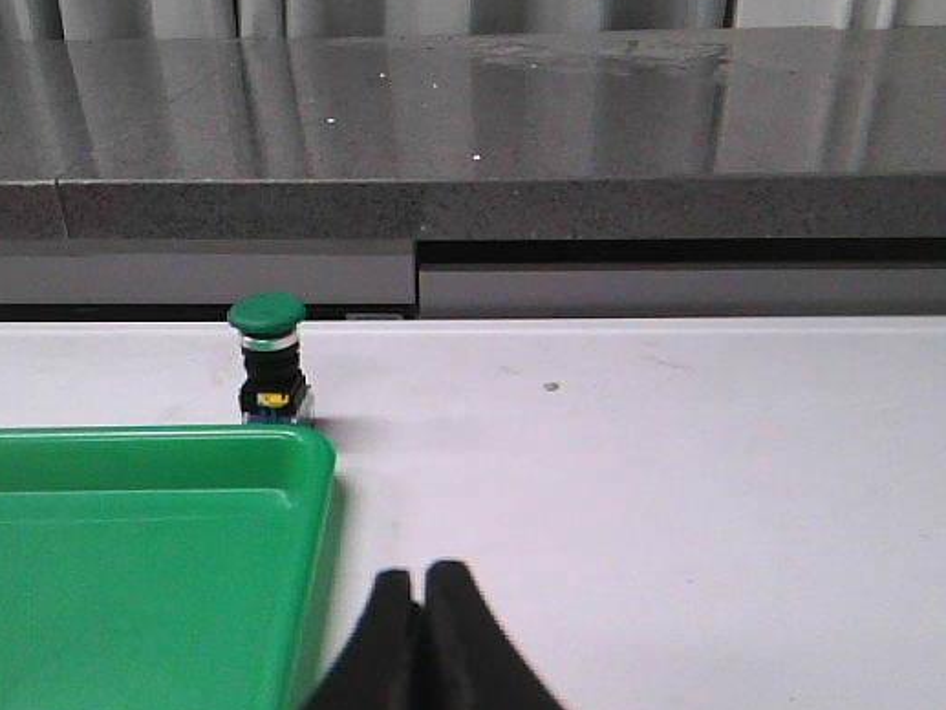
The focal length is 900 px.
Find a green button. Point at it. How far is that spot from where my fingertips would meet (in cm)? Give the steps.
Where the fingertips would meet: pixel (438, 636), depth ≈ 11.7 cm
Green button: pixel (264, 313), depth ≈ 43.7 cm
Forward = object depth - fingertip depth = 43.7 - 11.7 = 32.0 cm
Right of the fingertips ≈ -7.6 cm
Down from the fingertips ≈ -6.8 cm
Straight-line distance = √(forward² + right² + down²) = √(32.0² + (-7.6)² + (-6.8)²) = 33.6 cm
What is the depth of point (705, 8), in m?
1.099
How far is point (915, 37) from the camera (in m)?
0.965
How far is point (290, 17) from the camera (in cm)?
112.5
